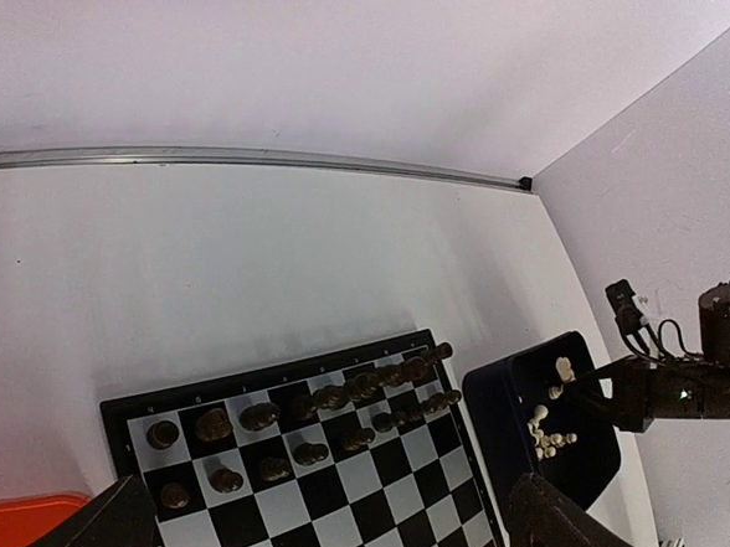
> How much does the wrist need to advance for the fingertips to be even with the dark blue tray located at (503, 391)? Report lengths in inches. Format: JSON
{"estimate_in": 8.6}
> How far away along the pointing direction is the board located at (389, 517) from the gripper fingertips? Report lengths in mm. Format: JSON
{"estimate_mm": 121}
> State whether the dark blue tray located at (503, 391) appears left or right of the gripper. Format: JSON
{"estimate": "right"}
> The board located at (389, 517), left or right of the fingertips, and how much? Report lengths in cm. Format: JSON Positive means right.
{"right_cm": 4.4}
